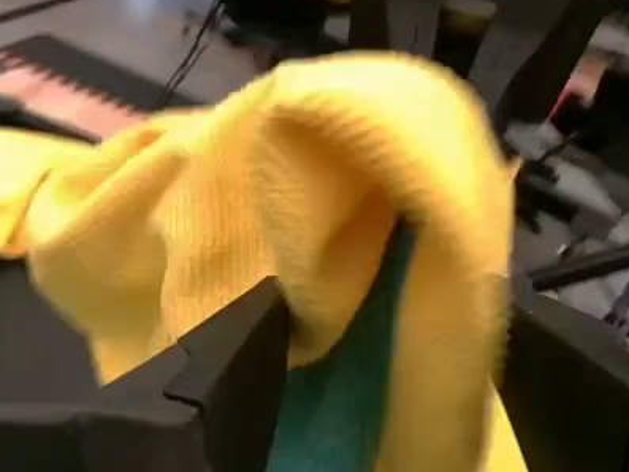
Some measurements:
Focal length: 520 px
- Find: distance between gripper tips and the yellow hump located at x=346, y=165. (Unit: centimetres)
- ~3.5 centimetres
